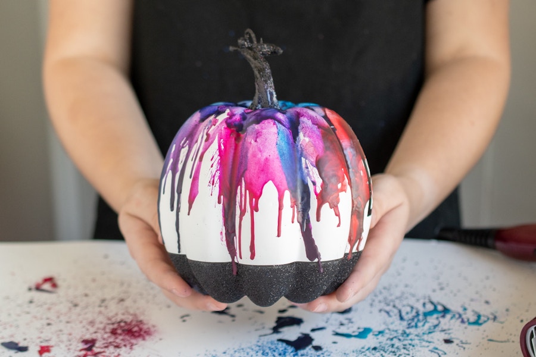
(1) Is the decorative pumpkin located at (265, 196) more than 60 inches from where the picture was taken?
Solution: nope
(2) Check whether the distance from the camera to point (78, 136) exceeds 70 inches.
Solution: nope
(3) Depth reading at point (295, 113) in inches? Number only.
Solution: 28.1
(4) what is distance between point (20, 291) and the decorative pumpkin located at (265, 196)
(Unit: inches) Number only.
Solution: 13.5
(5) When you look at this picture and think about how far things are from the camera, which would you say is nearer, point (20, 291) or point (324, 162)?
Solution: point (324, 162)
